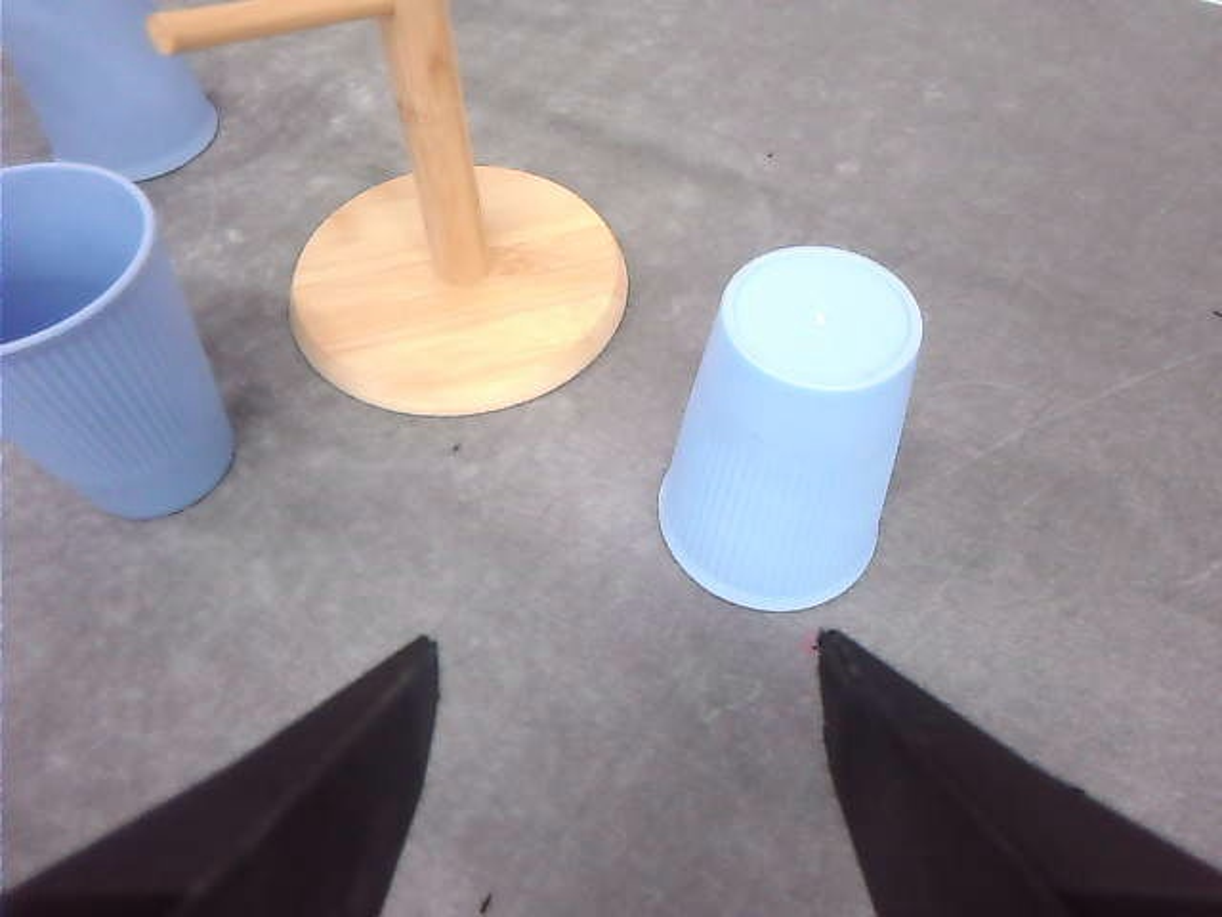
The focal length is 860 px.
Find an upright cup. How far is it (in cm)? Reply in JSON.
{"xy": [86, 344], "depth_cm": 24.8}
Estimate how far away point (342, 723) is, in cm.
9.6
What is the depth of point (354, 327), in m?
0.366
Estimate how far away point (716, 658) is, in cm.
30.0
